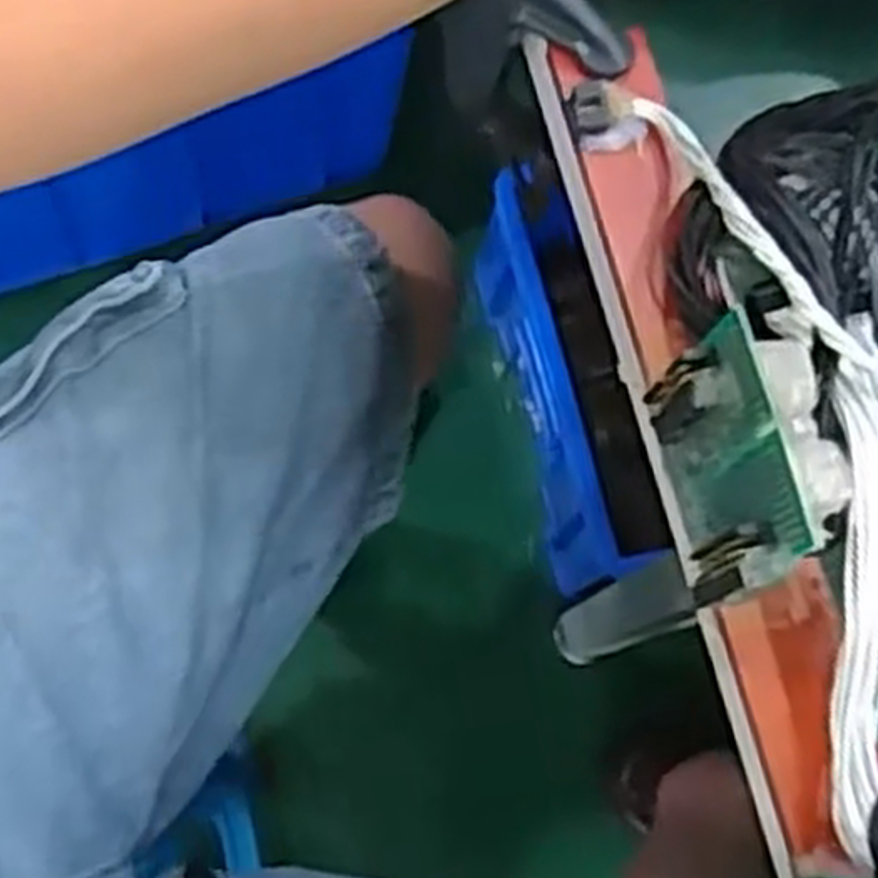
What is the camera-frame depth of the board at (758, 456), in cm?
33.4
